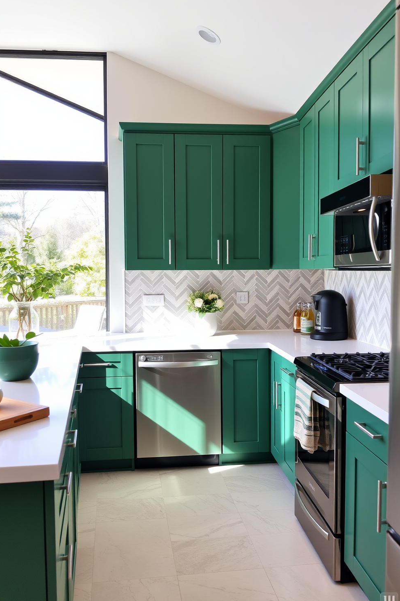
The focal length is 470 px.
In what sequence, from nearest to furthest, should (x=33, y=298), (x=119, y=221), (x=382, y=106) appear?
(x=382, y=106) < (x=33, y=298) < (x=119, y=221)

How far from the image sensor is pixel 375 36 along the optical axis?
2080 mm

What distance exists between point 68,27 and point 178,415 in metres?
2.78

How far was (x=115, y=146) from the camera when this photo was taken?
3671 millimetres

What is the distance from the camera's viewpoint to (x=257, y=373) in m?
3.25

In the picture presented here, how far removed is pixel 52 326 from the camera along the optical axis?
3.72 m

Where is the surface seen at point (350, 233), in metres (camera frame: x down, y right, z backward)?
(-0.35, 0.79, -2.48)

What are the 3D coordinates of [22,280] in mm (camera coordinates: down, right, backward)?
(-125, -1121, -2981)

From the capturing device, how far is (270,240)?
3.51 metres

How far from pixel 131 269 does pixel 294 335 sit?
129 centimetres

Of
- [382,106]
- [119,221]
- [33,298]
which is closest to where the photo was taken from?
[382,106]

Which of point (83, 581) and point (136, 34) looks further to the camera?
point (136, 34)

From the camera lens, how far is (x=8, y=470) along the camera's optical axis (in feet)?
3.72

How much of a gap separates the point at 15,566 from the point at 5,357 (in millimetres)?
1046

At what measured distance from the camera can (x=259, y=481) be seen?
121 inches

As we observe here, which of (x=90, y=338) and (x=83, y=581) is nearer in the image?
(x=83, y=581)

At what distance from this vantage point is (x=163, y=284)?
12.3 ft

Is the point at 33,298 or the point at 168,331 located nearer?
the point at 33,298

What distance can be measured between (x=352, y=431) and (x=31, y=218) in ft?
9.43

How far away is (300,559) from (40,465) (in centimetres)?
163

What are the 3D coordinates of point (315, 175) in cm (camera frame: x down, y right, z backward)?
(-79, 73, -299)

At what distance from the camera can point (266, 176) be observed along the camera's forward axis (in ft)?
11.5

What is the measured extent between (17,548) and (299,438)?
58.7 inches
